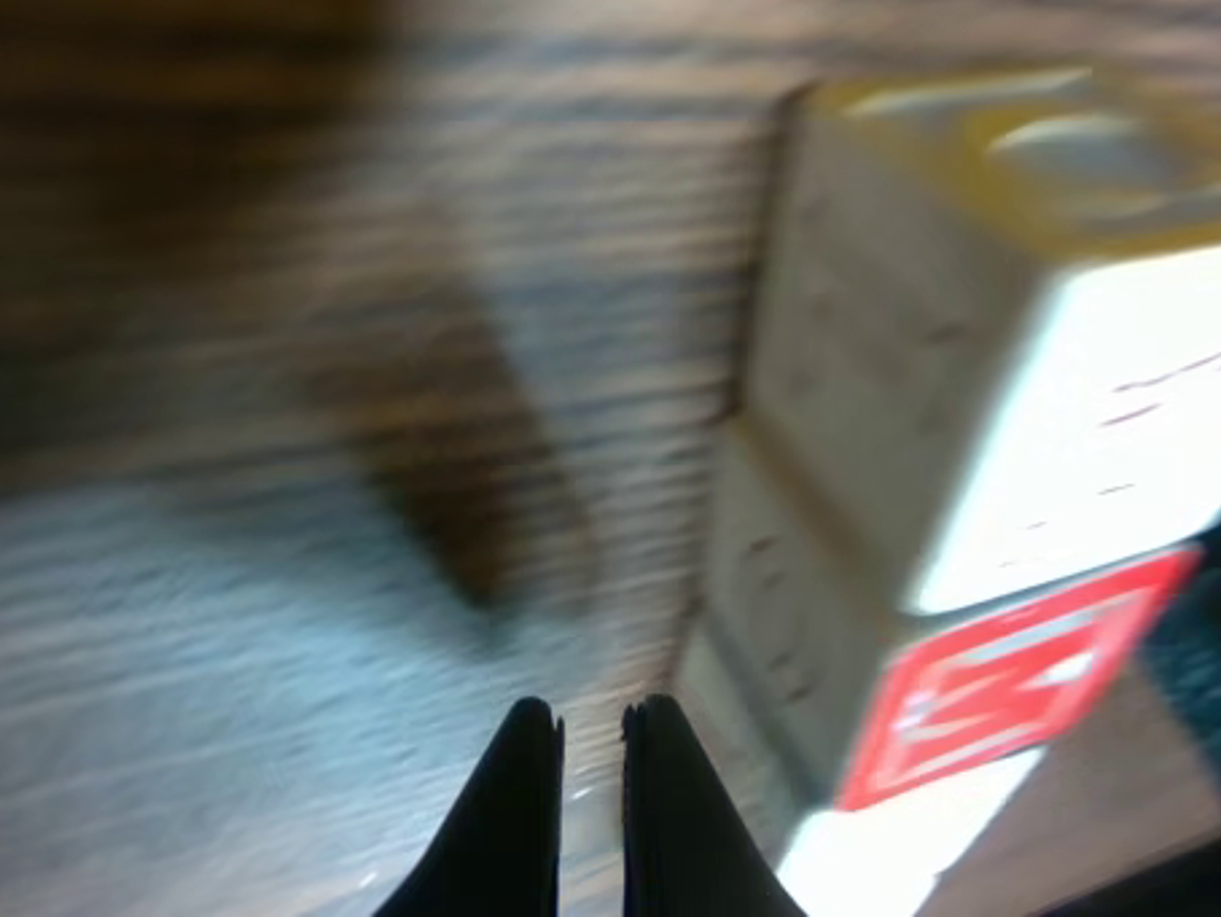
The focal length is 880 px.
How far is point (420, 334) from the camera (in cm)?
7.0
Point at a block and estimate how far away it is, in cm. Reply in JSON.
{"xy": [1079, 275], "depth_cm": 4.7}
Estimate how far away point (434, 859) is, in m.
0.062
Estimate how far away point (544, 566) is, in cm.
9.3
